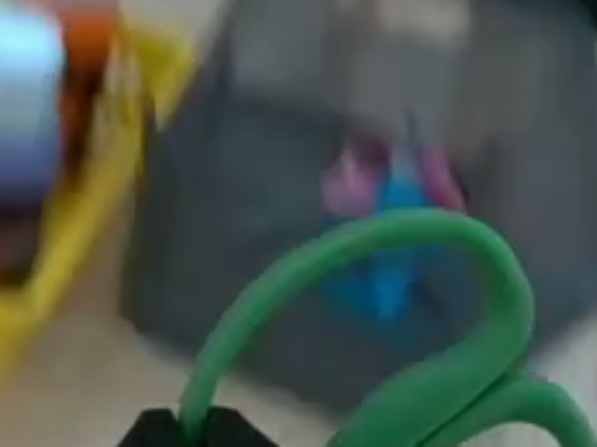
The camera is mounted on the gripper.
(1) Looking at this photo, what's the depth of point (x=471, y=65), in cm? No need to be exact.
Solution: 39
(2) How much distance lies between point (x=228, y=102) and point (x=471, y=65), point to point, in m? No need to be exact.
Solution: 0.11
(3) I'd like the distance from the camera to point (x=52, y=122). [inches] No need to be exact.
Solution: 8
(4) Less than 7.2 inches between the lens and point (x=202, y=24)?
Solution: Nope.
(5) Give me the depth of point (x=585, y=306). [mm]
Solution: 232
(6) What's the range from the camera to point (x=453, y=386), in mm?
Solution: 109
